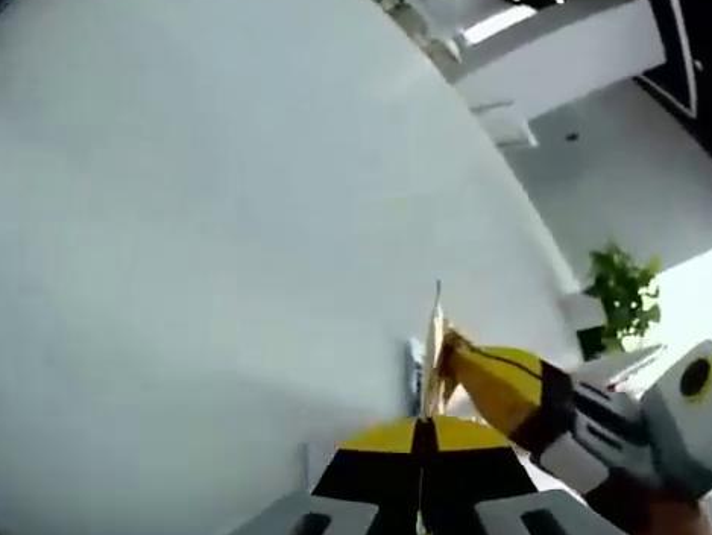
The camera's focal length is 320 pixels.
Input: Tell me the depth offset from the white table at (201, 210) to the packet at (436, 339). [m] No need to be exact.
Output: Around -0.03 metres.
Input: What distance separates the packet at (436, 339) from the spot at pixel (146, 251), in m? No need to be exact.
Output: Around 0.14 metres.
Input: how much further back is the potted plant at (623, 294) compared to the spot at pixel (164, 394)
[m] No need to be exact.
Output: Around 0.62 metres.
